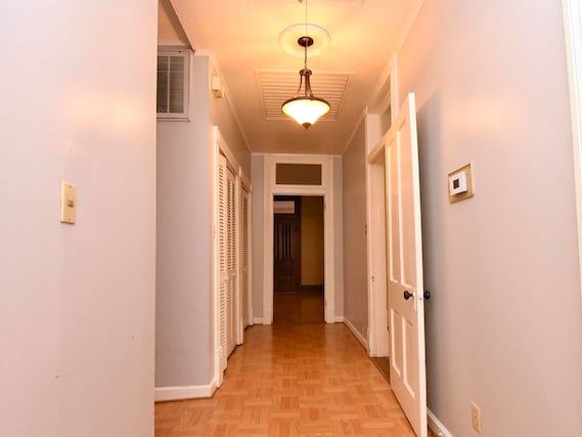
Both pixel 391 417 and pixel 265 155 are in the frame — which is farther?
pixel 265 155

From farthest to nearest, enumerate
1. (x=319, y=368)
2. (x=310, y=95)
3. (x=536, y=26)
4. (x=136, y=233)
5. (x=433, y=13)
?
1. (x=319, y=368)
2. (x=310, y=95)
3. (x=433, y=13)
4. (x=136, y=233)
5. (x=536, y=26)

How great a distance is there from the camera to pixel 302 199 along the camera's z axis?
33.5ft

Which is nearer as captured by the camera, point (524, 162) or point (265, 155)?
point (524, 162)

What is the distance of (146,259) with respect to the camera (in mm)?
1611

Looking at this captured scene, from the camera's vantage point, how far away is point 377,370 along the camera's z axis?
3210 mm

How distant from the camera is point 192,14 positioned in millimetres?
2354

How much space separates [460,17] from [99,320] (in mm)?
2023

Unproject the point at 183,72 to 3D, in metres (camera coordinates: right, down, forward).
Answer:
(-0.82, -1.12, 2.80)

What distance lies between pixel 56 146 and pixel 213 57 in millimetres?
2151

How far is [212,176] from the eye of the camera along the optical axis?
9.47 feet

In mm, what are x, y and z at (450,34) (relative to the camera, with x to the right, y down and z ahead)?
(823, -949, 1831)

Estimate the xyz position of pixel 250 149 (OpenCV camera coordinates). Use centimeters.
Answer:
(-62, -104, 549)

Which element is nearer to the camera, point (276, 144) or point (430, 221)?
point (430, 221)

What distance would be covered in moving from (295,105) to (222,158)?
3.50 ft

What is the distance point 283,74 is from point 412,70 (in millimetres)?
1177

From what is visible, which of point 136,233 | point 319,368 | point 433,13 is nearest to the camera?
point 136,233

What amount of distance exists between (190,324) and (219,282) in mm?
424

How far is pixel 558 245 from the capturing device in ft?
3.55

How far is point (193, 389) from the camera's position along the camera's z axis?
8.76ft

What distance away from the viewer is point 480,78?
1.55 m

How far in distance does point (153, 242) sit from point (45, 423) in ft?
2.84

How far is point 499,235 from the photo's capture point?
1421 millimetres
